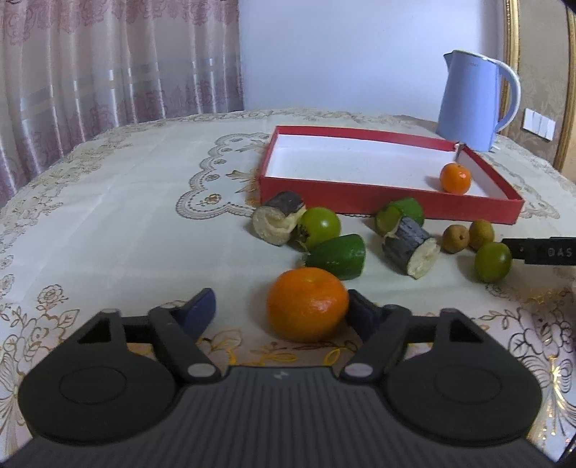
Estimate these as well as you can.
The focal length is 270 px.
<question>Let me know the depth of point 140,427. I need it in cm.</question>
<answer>Roughly 3.7 centimetres</answer>
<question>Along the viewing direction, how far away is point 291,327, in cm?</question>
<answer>Roughly 12.4 centimetres</answer>
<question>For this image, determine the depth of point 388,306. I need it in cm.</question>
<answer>Roughly 10.9 centimetres</answer>
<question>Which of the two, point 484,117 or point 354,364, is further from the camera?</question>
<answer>Point 484,117</answer>
